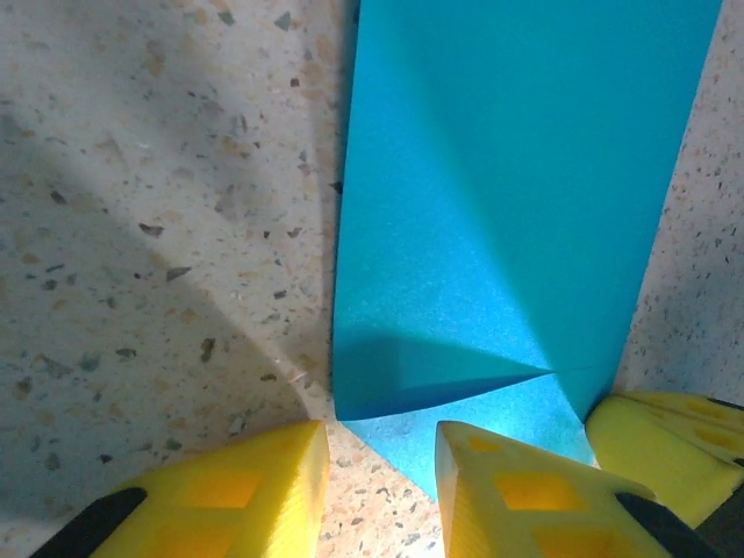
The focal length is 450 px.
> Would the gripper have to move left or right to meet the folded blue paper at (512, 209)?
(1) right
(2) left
(1) right
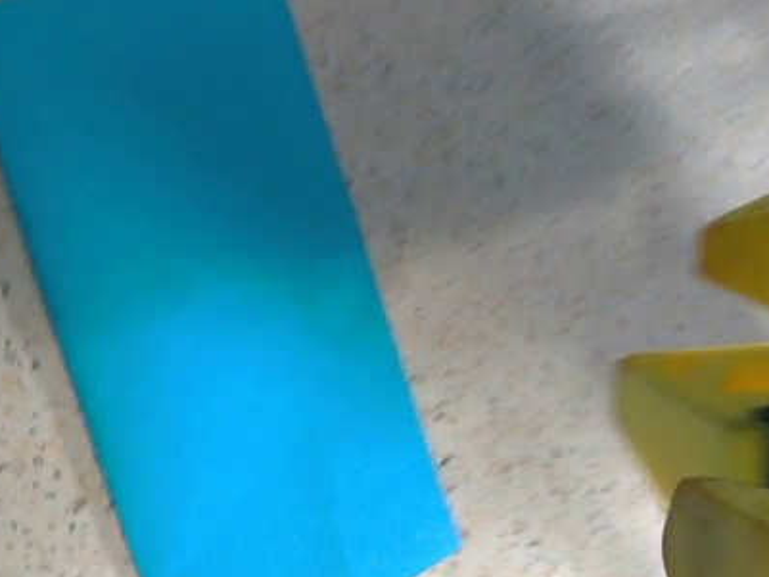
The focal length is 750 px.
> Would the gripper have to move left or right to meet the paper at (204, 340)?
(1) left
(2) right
(1) left
